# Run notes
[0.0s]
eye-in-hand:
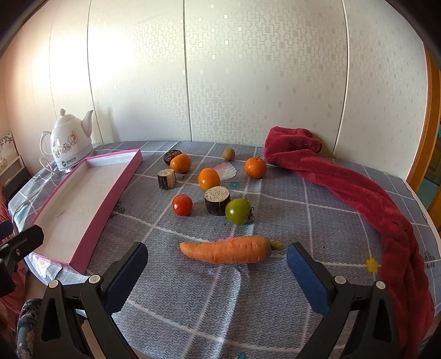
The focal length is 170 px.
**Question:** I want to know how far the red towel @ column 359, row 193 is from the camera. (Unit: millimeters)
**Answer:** 202 mm

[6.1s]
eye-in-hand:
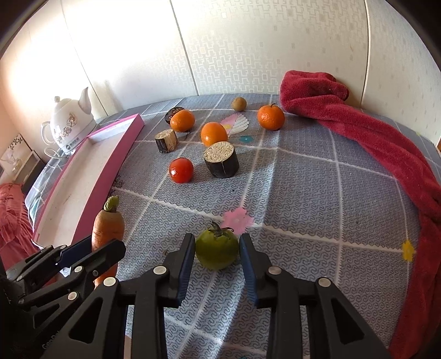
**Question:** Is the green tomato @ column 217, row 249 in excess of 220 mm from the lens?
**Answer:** no

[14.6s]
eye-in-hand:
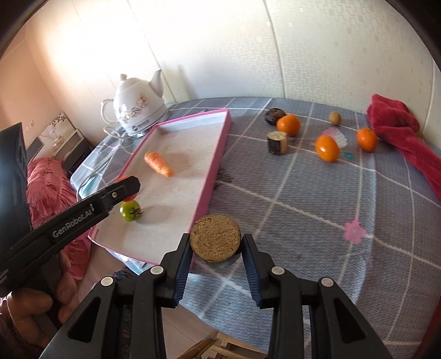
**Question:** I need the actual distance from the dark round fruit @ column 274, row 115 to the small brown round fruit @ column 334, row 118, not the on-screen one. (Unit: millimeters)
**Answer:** 115 mm

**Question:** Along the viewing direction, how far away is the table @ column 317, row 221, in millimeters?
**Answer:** 159 mm

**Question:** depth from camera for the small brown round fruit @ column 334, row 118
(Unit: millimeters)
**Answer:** 227 mm

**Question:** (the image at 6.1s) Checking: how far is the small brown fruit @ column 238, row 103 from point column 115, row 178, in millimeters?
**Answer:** 237 mm

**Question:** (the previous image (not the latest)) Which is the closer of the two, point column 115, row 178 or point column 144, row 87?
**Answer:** point column 115, row 178

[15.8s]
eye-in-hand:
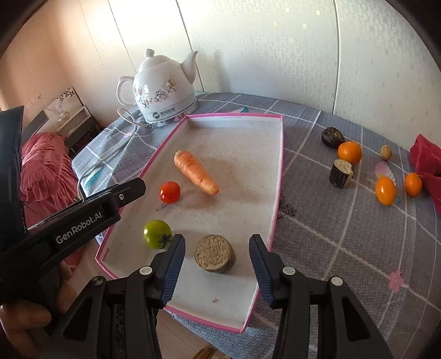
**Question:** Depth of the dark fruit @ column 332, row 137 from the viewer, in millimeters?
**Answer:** 209 mm

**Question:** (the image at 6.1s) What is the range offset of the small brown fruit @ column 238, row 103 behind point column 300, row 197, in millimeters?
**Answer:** 104 mm

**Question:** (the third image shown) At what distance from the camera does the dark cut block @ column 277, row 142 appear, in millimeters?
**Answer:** 218 mm

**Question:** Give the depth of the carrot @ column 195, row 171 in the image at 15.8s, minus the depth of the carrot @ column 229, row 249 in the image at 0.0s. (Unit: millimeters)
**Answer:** 53 mm

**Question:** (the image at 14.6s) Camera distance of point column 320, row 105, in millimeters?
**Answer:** 288 mm

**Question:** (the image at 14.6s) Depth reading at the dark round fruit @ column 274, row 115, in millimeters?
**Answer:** 265 mm

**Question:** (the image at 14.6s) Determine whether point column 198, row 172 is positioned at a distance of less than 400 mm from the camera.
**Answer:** yes

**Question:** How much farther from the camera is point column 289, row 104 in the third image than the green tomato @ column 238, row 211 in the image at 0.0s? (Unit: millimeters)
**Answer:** 113 mm

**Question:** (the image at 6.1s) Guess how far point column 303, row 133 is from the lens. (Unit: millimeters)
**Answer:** 209 mm

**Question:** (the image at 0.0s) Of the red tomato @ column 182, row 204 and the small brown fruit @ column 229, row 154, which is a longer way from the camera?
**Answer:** the small brown fruit

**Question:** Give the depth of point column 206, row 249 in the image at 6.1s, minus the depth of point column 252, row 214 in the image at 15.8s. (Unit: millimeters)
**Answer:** -69 mm

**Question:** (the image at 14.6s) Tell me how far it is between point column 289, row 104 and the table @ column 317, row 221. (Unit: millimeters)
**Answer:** 281 mm

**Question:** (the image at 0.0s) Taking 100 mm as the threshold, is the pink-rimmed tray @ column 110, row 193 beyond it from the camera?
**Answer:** yes

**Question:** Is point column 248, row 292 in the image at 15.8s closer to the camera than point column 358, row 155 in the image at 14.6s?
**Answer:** yes

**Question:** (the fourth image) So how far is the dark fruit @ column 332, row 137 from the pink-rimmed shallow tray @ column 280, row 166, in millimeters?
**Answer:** 123 mm

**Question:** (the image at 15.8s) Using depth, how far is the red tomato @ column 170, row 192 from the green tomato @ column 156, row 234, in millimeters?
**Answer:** 61 mm

